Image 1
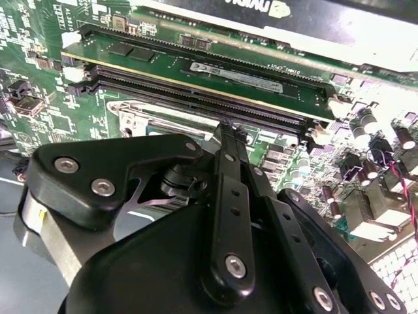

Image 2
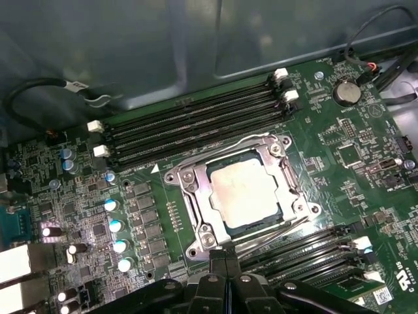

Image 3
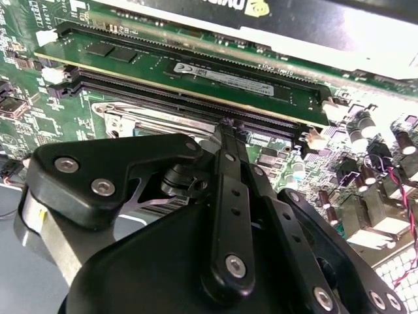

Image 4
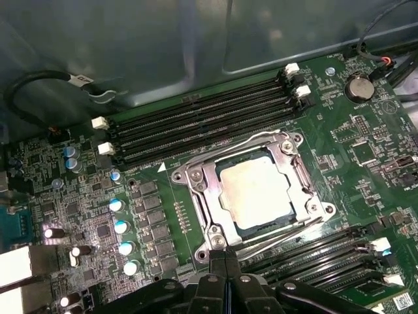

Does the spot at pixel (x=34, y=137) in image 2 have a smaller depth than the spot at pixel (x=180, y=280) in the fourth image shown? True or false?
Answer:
false
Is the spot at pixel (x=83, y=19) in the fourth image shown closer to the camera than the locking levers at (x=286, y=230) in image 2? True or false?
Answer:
true
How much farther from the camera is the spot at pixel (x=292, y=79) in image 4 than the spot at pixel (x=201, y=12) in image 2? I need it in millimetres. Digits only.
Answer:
52
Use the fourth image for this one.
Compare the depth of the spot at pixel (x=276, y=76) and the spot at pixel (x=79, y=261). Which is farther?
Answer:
spot at pixel (x=276, y=76)
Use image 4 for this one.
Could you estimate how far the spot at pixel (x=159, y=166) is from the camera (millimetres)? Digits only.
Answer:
187
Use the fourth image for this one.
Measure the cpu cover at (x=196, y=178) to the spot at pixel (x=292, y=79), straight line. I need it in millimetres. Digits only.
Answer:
104
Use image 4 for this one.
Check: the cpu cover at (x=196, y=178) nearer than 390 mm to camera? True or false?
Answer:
true
